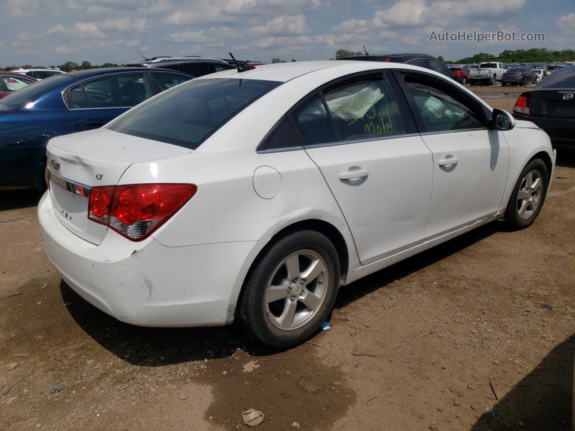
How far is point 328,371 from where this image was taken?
2.82m

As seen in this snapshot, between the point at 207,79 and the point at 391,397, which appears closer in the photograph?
the point at 391,397

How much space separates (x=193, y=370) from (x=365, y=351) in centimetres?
102

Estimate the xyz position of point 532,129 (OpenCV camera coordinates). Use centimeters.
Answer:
(231, -81, 471)

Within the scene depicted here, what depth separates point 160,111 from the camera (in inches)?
132

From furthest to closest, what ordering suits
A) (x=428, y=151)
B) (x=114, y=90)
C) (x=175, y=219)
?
(x=114, y=90)
(x=428, y=151)
(x=175, y=219)

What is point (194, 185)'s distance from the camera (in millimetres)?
2445

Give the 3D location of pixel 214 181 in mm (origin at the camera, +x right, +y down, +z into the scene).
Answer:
(-365, -172, 2496)

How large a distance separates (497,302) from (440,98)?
1.61m

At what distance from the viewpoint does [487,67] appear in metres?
39.5

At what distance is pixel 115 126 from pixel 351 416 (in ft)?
7.89

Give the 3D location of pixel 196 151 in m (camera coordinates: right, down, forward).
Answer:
(-0.47, -0.33, 2.60)

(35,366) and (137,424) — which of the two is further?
(35,366)

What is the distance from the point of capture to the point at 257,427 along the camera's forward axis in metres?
2.39

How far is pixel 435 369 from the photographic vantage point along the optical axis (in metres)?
2.82

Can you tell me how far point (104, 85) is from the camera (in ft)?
20.4

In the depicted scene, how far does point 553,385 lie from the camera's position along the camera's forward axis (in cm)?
268

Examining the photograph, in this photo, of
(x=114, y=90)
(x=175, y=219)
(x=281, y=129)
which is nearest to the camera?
(x=175, y=219)

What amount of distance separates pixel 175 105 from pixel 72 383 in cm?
181

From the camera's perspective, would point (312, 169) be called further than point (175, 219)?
Yes

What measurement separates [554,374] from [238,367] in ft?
5.78

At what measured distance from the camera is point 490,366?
2844mm

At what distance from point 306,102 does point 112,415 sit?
202 cm
